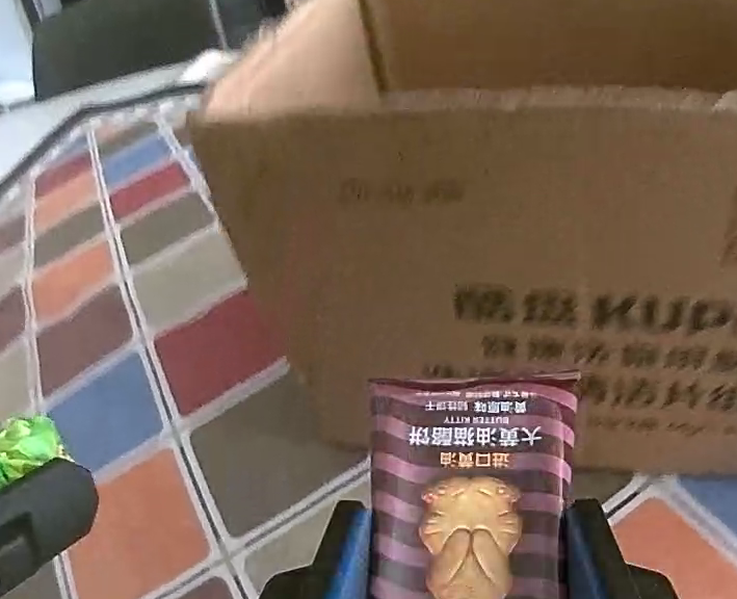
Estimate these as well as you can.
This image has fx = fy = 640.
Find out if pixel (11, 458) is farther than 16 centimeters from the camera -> No.
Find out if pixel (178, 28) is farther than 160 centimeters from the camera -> No.
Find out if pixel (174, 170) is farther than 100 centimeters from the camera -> No.
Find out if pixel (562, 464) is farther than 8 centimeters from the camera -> Yes.
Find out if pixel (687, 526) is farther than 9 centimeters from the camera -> Yes.
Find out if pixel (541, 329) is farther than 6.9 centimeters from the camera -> Yes.
